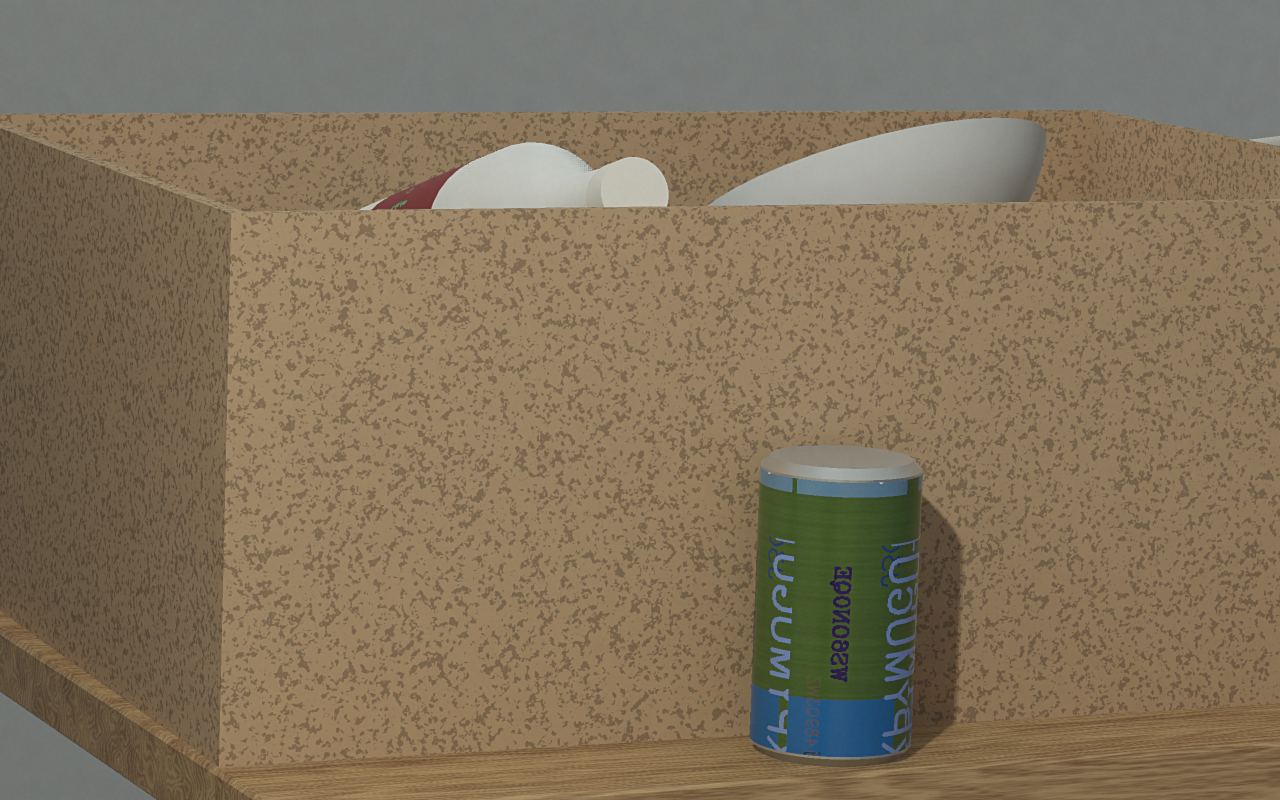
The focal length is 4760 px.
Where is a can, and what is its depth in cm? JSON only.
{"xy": [835, 605], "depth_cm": 190.4}
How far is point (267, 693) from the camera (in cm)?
188.3
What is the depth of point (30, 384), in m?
2.114
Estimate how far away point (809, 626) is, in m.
1.907
